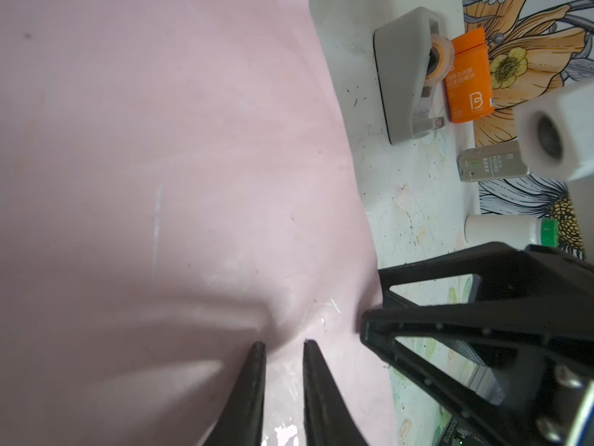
For this image, determine the depth of the spot at column 431, row 177. Report lengths in centimetres. 36.7 cm.
Is it the case that the spot at column 553, row 164 is closer to the camera than the spot at column 404, row 232? Reply YES or NO. YES.
How far does the spot at column 168, row 350 lie from the point of view of this shot in centimetres? 7.1 cm.
What is the distance between the camera and the spot at column 315, row 81 in centimetres? 10.6 cm.
Less than 4 cm between the lens and the spot at column 172, row 395? Reply YES or NO. NO.
